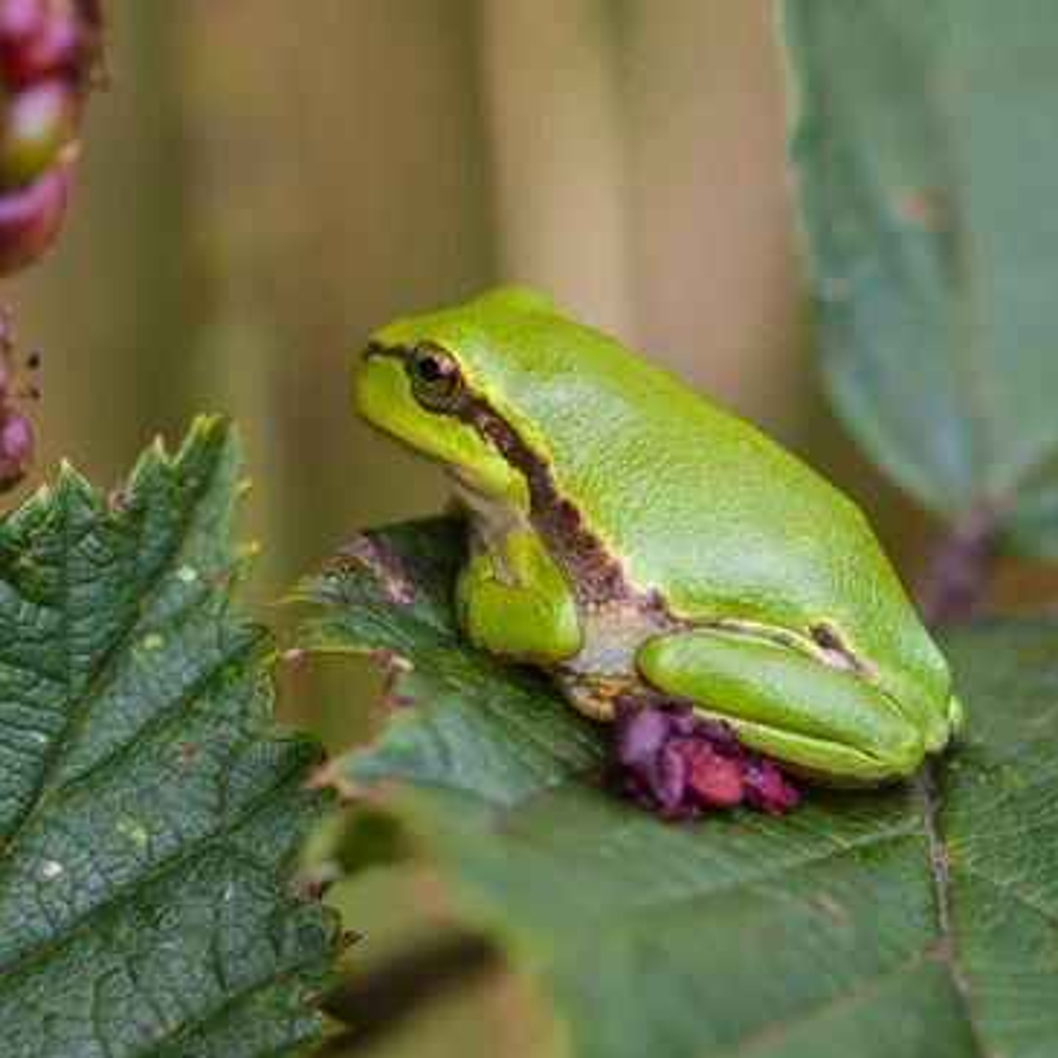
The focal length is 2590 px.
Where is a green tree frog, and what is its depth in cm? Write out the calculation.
Location: (656, 543)
Endpoints: (378, 334), (940, 752)
Apparent size = √((940 − 378)² + (752 − 334)²) = 700 px
Real size ≈ 3.7 cm
Distance from the camera = focal length × real size ÷ apparent size = 2590 × 3.7 ÷ 700 = 13.7 cm
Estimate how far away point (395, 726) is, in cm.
10.9
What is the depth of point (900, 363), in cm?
16.9
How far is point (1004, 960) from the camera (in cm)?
11.1
